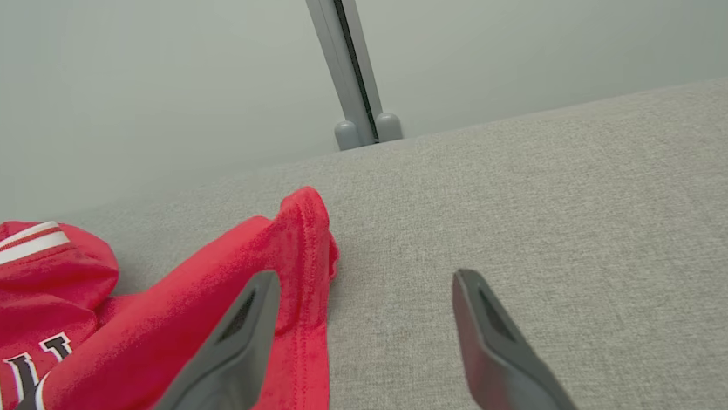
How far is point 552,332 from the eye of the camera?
0.195 metres

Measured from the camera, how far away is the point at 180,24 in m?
0.657

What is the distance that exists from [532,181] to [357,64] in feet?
1.520

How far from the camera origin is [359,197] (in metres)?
0.328

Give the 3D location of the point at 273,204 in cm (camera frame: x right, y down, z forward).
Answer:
(-7.5, 0.0, 35.3)

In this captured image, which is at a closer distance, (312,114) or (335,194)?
(335,194)

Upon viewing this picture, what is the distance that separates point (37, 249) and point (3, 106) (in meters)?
0.714

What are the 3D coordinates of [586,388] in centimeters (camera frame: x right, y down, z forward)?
(9.2, 7.6, 17.1)

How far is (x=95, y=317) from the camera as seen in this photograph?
0.251m

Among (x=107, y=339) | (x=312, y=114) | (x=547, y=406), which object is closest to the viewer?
(x=547, y=406)

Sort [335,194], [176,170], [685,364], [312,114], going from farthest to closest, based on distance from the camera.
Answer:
1. [176,170]
2. [312,114]
3. [335,194]
4. [685,364]

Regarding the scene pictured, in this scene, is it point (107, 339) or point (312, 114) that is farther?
point (312, 114)

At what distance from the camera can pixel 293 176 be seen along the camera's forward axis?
39.7cm

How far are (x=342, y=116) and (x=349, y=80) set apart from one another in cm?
6.2

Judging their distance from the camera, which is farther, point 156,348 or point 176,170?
point 176,170

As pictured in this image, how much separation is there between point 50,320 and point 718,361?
0.330m

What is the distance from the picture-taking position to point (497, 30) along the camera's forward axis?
2.063ft

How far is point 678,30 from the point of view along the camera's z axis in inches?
24.01

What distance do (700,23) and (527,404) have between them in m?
0.740

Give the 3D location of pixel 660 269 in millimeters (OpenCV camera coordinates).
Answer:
(146, 32, 209)

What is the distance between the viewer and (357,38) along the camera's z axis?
0.652m

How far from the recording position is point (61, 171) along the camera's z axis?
841mm

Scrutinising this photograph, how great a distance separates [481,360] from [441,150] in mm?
300
